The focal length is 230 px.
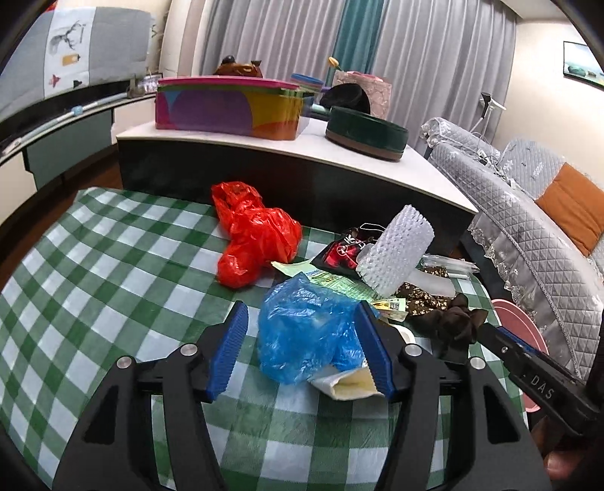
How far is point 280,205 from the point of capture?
0.310 meters

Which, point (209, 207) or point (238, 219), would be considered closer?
point (238, 219)

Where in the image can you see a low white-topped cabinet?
[302,150]

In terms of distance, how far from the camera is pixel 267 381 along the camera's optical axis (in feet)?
0.515

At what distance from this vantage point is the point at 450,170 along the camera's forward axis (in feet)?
3.665

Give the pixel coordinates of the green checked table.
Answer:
(113,272)

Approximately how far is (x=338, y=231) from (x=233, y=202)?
0.148 m

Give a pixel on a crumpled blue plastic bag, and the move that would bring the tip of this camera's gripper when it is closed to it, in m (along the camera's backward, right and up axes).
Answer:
(308, 324), offset (0.001, 0.004, -0.011)

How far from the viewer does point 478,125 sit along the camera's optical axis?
1456 mm

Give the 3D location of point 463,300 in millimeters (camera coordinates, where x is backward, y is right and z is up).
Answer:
(-209, 179, -60)

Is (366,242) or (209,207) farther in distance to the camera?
(209,207)

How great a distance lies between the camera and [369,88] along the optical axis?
0.635 m

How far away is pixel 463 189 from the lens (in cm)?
97.6

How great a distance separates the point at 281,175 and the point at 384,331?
0.786 feet

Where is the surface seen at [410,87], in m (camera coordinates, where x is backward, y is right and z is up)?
(-1.496, 0.926, 1.361)

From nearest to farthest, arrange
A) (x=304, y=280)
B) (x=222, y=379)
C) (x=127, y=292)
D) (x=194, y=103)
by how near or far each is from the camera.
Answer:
1. (x=222, y=379)
2. (x=304, y=280)
3. (x=127, y=292)
4. (x=194, y=103)

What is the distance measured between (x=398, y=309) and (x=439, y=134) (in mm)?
1639

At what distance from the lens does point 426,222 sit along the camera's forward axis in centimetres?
20.5

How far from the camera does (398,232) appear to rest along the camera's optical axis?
0.208m

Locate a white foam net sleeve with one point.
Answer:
(396, 253)

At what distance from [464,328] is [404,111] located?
2061 mm

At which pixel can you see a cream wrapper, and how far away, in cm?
(350,383), 10.7 cm

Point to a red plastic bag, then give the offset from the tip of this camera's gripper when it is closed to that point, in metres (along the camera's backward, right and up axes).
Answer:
(253, 234), offset (-0.068, -0.042, 0.045)
